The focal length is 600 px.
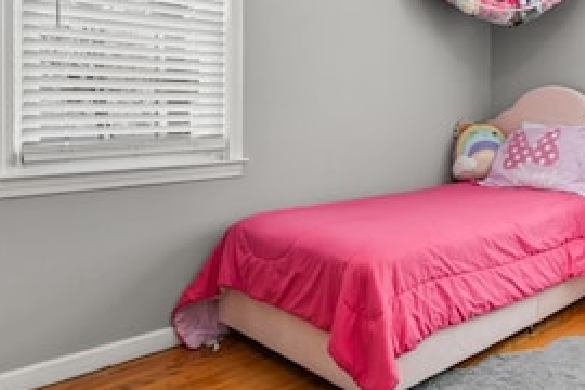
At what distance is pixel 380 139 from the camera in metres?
3.54

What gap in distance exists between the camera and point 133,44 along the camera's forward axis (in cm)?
269

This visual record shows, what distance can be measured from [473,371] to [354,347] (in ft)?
2.03

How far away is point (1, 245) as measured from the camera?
8.39 feet

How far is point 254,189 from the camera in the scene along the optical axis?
10.2 feet

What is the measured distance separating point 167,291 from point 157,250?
0.65 ft

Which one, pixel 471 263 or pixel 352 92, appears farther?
pixel 352 92

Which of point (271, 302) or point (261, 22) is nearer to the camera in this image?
point (271, 302)

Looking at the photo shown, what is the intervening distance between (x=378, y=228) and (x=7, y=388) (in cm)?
146

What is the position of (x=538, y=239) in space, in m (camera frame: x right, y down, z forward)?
(1.13, 0.22, 2.63)

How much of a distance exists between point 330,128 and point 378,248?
1.25 meters

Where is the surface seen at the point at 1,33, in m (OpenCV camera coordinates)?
(-1.02, -0.60, 2.42)

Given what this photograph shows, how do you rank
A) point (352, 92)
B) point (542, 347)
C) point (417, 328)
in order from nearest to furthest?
point (417, 328), point (542, 347), point (352, 92)

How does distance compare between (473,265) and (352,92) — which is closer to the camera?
(473,265)

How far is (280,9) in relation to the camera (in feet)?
10.0

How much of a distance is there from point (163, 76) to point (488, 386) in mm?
1872

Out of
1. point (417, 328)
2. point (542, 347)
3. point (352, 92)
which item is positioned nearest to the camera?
point (417, 328)

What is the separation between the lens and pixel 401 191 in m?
3.66

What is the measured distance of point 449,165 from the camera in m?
3.94

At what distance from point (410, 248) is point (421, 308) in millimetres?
219

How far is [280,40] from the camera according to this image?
3073 mm

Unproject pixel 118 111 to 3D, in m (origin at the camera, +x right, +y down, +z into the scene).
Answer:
(-0.69, -0.36, 2.71)

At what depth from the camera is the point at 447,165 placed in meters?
3.93
